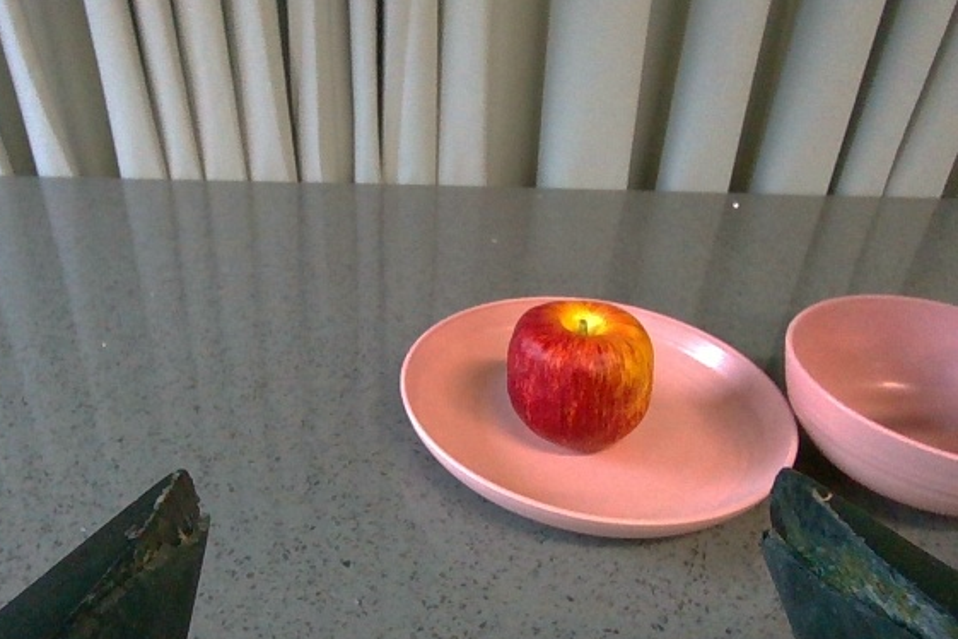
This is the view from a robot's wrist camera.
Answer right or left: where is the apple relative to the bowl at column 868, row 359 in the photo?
left

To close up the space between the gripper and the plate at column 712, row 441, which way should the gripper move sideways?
right

